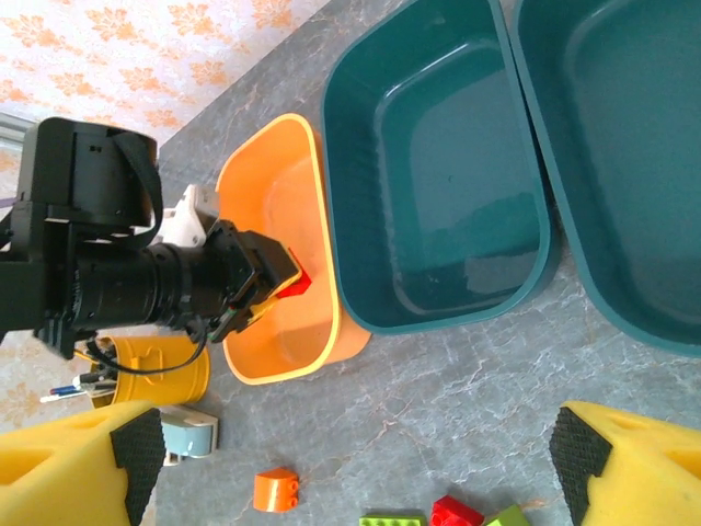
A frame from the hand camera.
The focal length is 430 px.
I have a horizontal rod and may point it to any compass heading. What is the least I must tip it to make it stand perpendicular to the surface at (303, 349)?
~88 deg
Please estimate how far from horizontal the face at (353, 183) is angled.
~84 deg
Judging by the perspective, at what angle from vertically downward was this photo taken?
~43 deg
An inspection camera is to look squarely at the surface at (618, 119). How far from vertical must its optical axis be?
~2 deg
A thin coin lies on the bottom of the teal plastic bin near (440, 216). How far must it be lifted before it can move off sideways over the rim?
~65 millimeters
